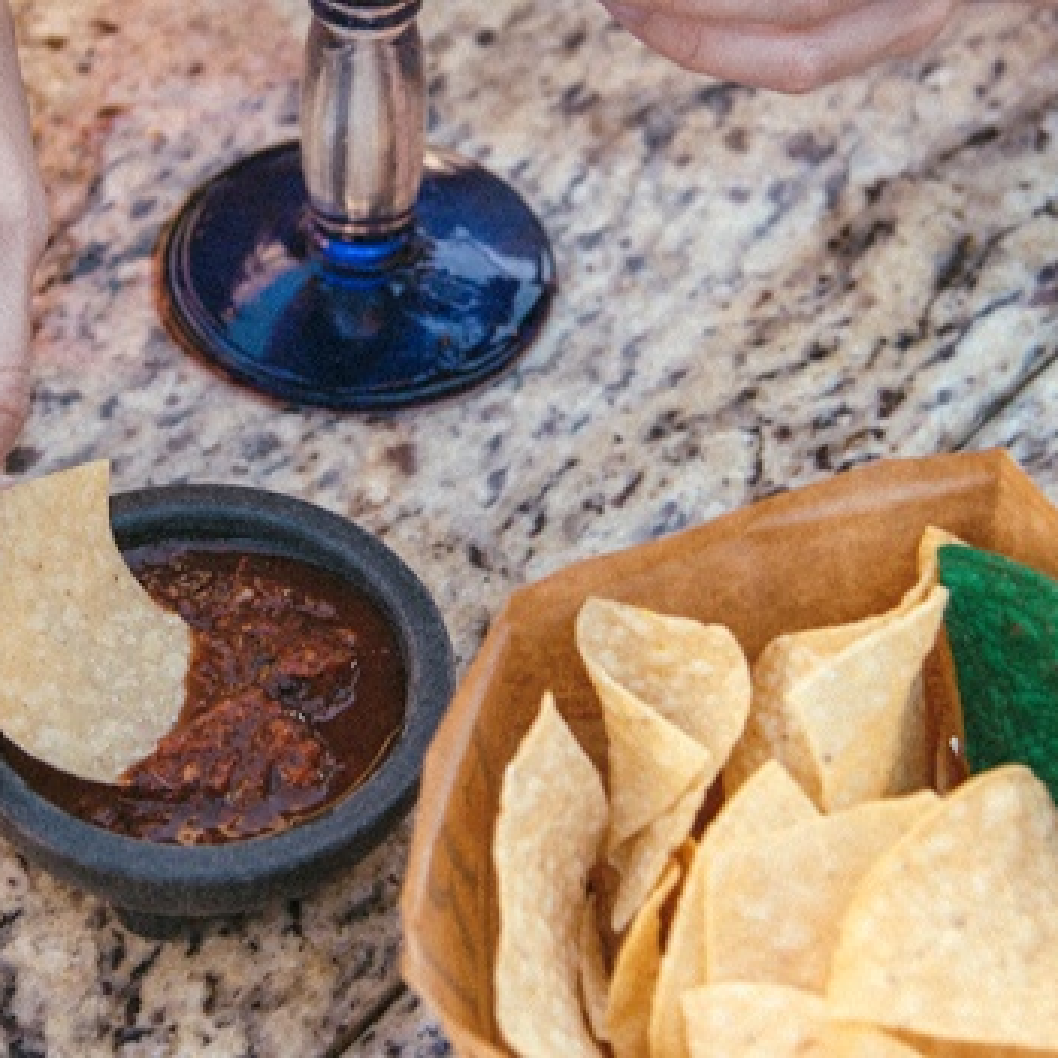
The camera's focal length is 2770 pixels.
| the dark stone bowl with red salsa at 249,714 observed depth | 0.553 meters |
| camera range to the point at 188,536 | 0.586 meters |
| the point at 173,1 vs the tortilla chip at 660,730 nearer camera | the tortilla chip at 660,730 |
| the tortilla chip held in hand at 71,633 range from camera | 0.560 meters |
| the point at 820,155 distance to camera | 0.732 meters |
